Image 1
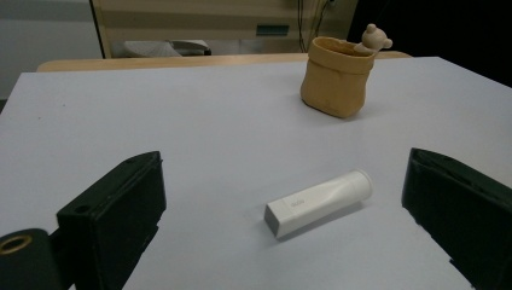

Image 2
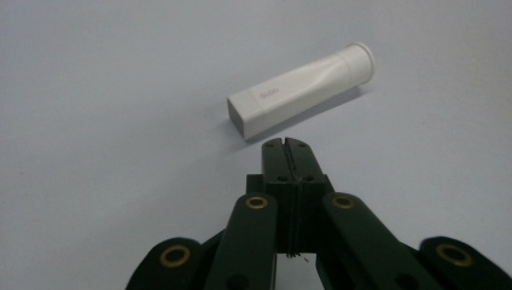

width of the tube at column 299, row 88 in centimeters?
2.3 centimetres.

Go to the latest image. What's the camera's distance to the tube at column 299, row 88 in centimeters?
14.4 centimetres.

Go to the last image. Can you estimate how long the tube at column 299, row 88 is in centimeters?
9.2 centimetres.

